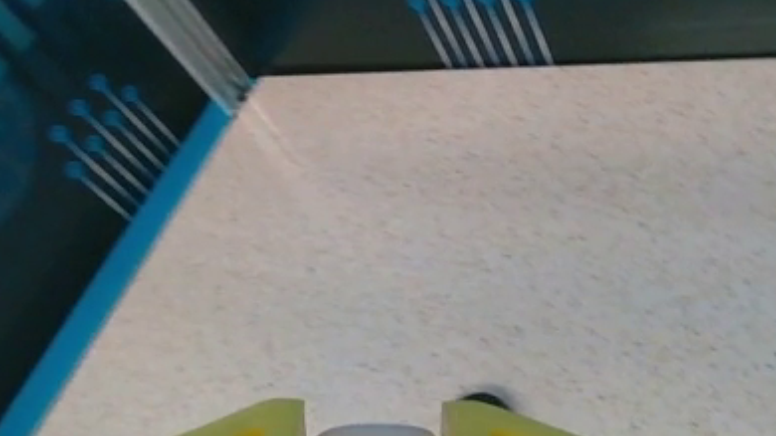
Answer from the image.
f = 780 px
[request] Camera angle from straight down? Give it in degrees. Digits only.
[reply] 46
